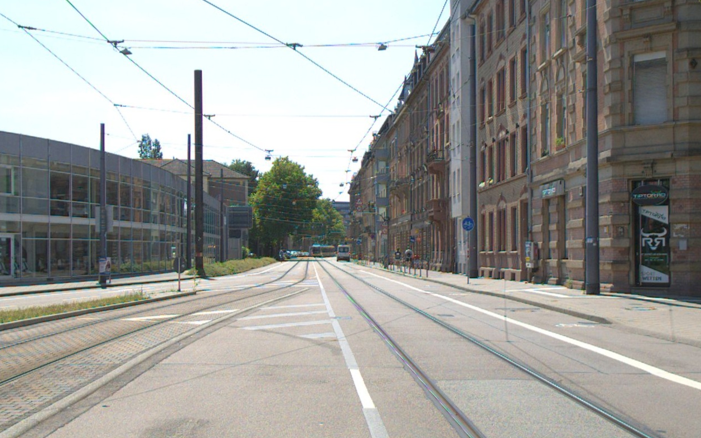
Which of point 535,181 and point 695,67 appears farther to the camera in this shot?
point 535,181

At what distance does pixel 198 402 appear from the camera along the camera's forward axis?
30.1 ft

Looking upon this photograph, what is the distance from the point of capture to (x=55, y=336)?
651 inches

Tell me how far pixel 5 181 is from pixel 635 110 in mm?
33555

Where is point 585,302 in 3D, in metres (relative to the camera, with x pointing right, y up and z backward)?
(6.44, -2.18, -24.66)

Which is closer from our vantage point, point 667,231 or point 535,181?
point 667,231

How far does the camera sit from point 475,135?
51.2 m

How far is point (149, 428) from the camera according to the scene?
25.6ft

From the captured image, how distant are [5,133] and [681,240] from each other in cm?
3264

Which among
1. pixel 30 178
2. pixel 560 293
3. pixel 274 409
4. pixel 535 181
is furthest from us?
pixel 30 178

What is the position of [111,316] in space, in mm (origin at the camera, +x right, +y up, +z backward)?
(-5687, -2211, -21371)

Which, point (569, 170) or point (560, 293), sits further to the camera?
point (569, 170)

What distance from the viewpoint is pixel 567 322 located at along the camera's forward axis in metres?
19.6

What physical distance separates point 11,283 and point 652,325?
3501 centimetres

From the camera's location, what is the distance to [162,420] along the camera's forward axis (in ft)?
26.8

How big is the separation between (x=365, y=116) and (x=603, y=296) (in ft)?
28.6

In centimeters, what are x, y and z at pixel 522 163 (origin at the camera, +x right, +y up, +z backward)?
(768, 236, -4040)

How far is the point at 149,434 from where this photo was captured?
24.4 ft

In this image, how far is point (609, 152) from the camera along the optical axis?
2819cm

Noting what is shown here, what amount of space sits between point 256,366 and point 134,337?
4.94m

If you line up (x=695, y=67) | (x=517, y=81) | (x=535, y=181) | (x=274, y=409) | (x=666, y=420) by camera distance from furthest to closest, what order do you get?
(x=517, y=81) → (x=535, y=181) → (x=695, y=67) → (x=274, y=409) → (x=666, y=420)

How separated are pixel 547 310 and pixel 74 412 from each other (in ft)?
57.1

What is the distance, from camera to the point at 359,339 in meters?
15.7
